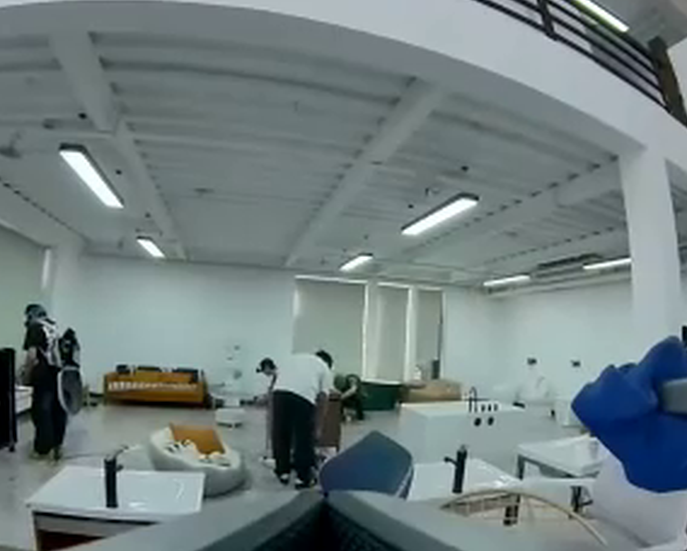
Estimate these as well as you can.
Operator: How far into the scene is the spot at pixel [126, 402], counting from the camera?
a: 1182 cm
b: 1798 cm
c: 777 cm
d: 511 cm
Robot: d
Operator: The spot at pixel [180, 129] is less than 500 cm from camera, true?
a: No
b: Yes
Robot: b
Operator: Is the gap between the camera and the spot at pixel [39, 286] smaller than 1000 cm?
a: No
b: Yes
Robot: b
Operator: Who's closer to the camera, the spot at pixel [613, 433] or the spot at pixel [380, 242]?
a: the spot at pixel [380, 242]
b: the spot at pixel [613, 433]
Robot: b
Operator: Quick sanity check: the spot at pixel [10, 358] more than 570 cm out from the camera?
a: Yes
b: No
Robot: b
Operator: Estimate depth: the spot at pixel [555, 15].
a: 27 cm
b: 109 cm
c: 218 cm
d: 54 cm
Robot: c
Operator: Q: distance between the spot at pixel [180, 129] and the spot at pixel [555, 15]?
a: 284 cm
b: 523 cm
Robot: a
